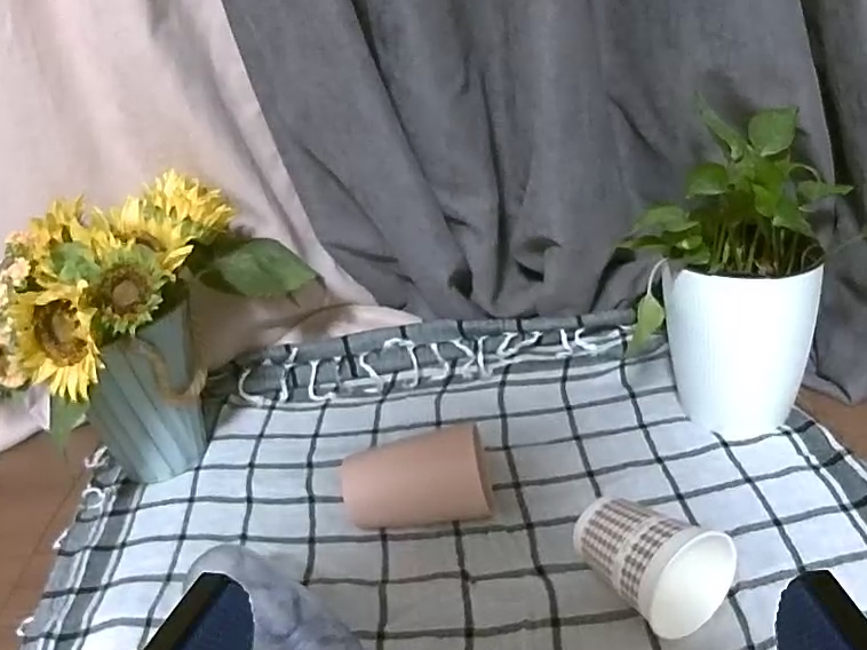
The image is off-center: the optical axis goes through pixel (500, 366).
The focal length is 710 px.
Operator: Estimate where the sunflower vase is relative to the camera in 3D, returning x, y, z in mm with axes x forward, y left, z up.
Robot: [591, 338, -30]
